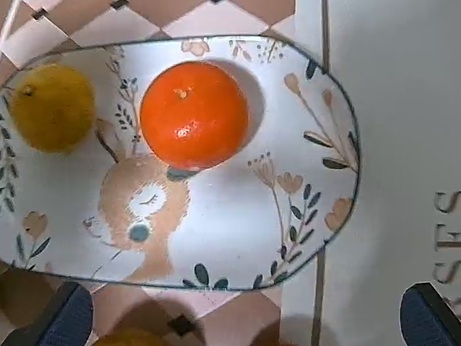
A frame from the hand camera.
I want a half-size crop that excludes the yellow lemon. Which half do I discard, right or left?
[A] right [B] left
B

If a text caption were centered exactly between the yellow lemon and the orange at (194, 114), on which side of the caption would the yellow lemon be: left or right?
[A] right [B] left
B

